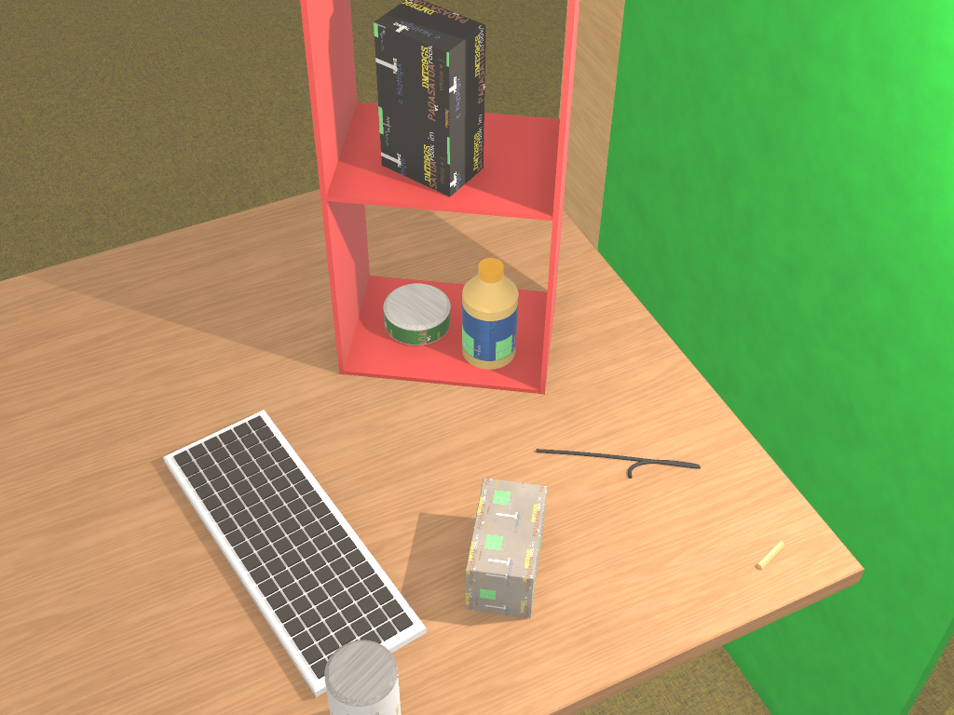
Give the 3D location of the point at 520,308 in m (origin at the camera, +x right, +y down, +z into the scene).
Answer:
(0.056, -0.064, 1.584)

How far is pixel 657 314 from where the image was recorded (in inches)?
79.63

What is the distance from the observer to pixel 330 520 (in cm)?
133.5

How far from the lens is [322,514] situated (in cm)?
134.1

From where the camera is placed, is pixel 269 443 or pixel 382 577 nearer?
pixel 382 577

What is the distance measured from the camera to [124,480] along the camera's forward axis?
4.563ft

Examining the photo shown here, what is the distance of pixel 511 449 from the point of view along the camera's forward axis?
1.429 meters

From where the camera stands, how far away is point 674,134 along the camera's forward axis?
1.792 m

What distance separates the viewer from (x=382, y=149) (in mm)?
1324

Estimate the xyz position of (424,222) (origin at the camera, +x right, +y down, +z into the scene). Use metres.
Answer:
(-0.074, -0.189, 1.710)

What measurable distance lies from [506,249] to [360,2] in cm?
228.5

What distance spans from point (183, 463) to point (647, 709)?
108.2 centimetres

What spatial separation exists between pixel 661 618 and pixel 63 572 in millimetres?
640

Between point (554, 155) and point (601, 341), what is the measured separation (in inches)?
11.50

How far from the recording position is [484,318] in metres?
1.446

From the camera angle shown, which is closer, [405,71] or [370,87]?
[405,71]

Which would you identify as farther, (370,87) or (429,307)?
(370,87)

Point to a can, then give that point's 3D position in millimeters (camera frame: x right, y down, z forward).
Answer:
(416, 314), at (-75, -54, 1525)
